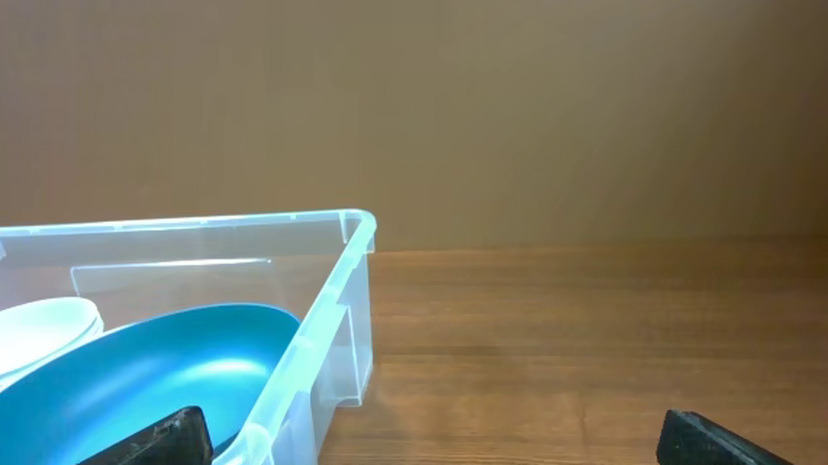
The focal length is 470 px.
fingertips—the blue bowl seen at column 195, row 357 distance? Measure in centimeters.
34.7 cm

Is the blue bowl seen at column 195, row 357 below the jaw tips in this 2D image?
no

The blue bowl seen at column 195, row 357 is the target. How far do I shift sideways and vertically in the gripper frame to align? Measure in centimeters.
20.3 cm left; 15.6 cm down

